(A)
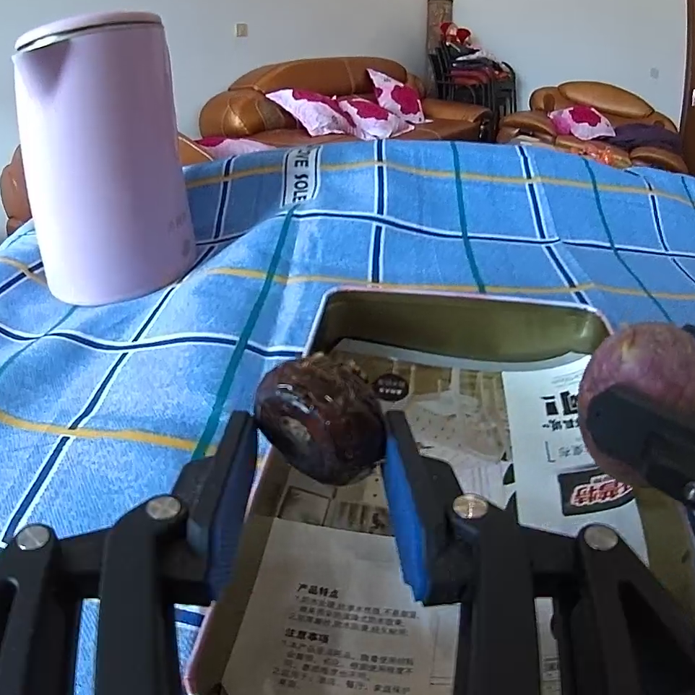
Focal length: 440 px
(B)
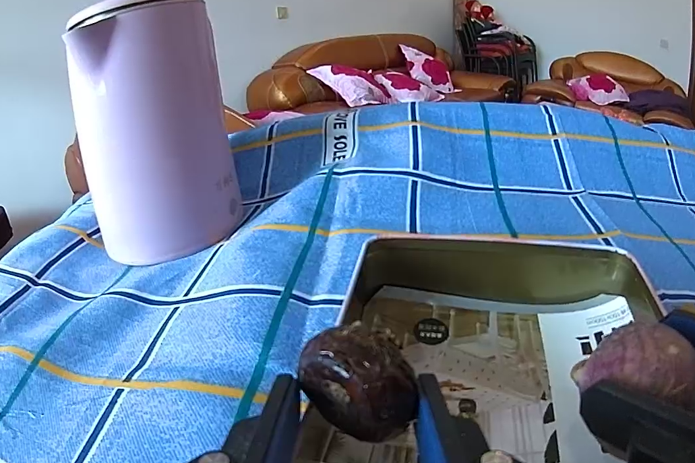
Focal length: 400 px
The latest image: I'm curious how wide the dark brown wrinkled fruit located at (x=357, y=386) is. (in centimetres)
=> 2.8 centimetres
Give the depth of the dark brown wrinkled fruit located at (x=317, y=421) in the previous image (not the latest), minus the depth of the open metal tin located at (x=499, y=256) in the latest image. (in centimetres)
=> -10.6 centimetres
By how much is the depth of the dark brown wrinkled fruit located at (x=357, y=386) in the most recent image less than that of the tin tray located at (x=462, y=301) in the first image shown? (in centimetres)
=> 11.7 centimetres
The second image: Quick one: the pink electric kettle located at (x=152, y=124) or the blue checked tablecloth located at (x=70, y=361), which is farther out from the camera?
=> The pink electric kettle
